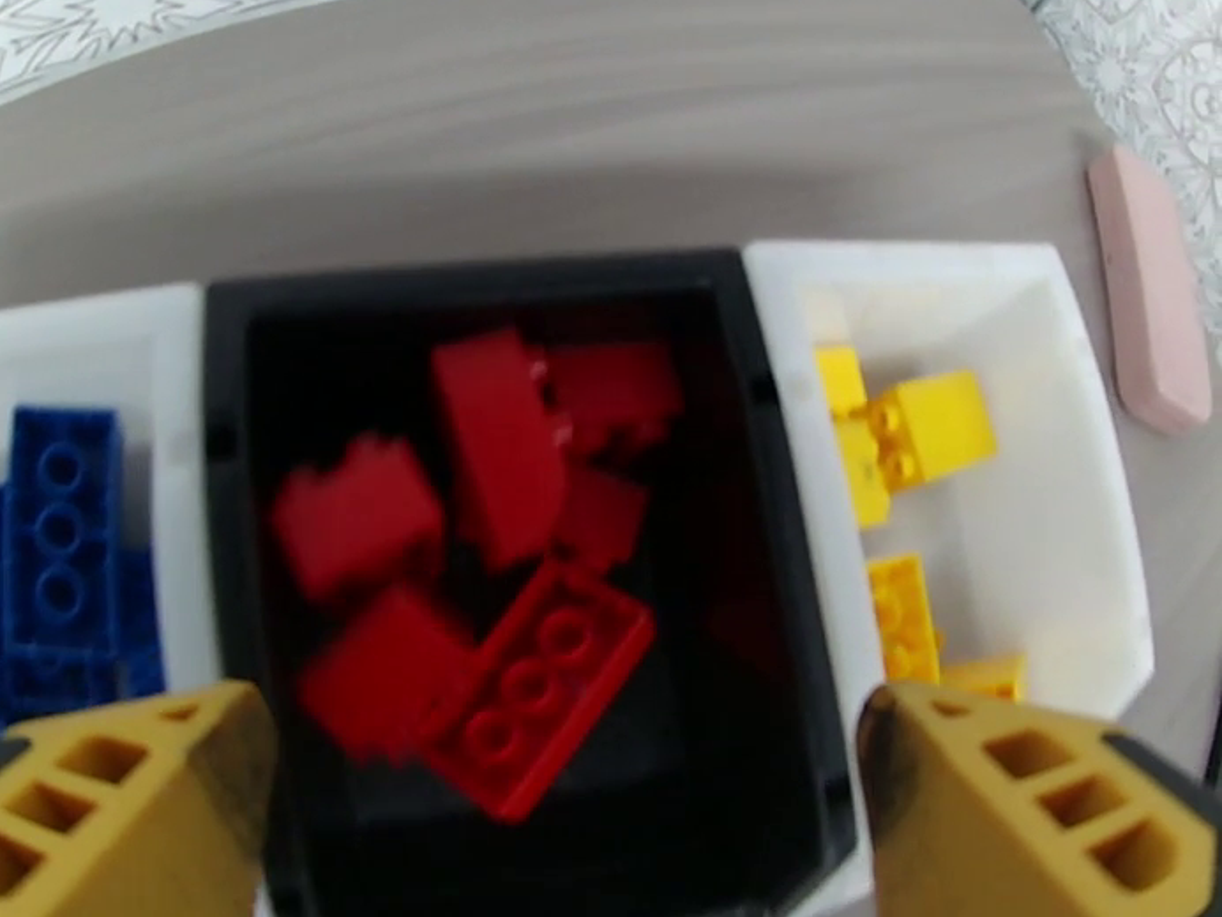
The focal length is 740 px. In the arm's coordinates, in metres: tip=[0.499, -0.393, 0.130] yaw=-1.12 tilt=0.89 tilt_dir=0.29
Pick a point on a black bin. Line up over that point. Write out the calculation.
Black bin: pixel (700, 813)
Where the gripper would land: (500, 709)
Offset right in the picture ≈ 0.063 m
Offset up in the picture ≈ -0.037 m
Picture right, in the arm's axes = (cos(yaw), sin(yaw)) = (cos(-1.12), sin(-1.12)) = (0.436, -0.900)
Picture up, in the arm's axes = (-sin(yaw), cos(yaw)) = (0.900, 0.436)
Move = offset right × picture right + offset up × picture up = 0.063 × (0.436, -0.900) + (-0.037) × (0.900, 0.436) = (-0.006, -0.073) m
Target = tip + move = (0.499, -0.393) + (-0.006, -0.073) = (0.493, -0.466) m
Distance to move = √((-0.006)² + (-0.073)²) = 0.073 m
Lined up before the move (within 0.02 m)? 0.073 ≥ 0.02, so no
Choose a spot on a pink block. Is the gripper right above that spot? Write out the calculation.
Pink block: pixel (1161, 343)
Where the gripper would land: (500, 709)
Offset right in the picture ≈ 0.316 m
Offset up in the picture ≈ 0.125 m
Picture right, in the arm's axes = (cos(yaw), sin(yaw)) = (cos(-1.12), sin(-1.12)) = (0.436, -0.900)
Picture up, in the arm's axes = (-sin(yaw), cos(yaw)) = (0.900, 0.436)
Move = offset right × picture right + offset up × picture up = 0.316 × (0.436, -0.900) + 0.125 × (0.900, 0.436) = (0.250, -0.230) m
Target = tip + move = (0.499, -0.393) + (0.250, -0.230) = (0.749, -0.623) m
Distance to move = √(0.250² + (-0.230)²) = 0.340 m
Lined up (within 0.02 m)? 0.340 ≥ 0.02, so no
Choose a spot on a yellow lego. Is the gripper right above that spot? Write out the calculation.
Yellow lego: pixel (929, 424)
Where the gripper would land: (500, 709)
Offset right in the picture ≈ 0.134 m
Offset up in the picture ≈ 0.076 m
Picture right, in the arm's axes = (cos(yaw), sin(yaw)) = (cos(-1.12), sin(-1.12)) = (0.436, -0.900)
Picture up, in the arm's axes = (-sin(yaw), cos(yaw)) = (0.900, 0.436)
Move = offset right × picture right + offset up × picture up = 0.134 × (0.436, -0.900) + 0.076 × (0.900, 0.436) = (0.127, -0.087) m
Target = tip + move = (0.499, -0.393) + (0.127, -0.087) = (0.626, -0.480) m
Distance to move = √(0.127² + (-0.087)²) = 0.154 m
Lined up (within 0.02 m)? 0.154 ≥ 0.02, so no
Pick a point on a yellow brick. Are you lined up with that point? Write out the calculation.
Yellow brick: pixel (880, 504)
Where the gripper would land: (500, 709)
Offset right in the picture ≈ 0.112 m
Offset up in the picture ≈ 0.052 m
Picture right, in the arm's axes = (cos(yaw), sin(yaw)) = (cos(-1.12), sin(-1.12)) = (0.436, -0.900)
Picture up, in the arm's axes = (-sin(yaw), cos(yaw)) = (0.900, 0.436)
Move = offset right × picture right + offset up × picture up = 0.112 × (0.436, -0.900) + 0.052 × (0.900, 0.436) = (0.096, -0.078) m
Target = tip + move = (0.499, -0.393) + (0.096, -0.078) = (0.595, -0.471) m
Distance to move = √(0.096² + (-0.078)²) = 0.124 m
Lined up (within 0.02 m)? 0.124 ≥ 0.02, so no
